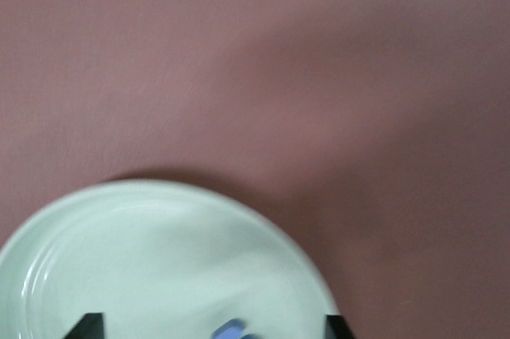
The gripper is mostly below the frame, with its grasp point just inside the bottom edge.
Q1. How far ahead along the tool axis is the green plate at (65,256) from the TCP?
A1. 5.9 cm or so.

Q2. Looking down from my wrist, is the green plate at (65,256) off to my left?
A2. yes

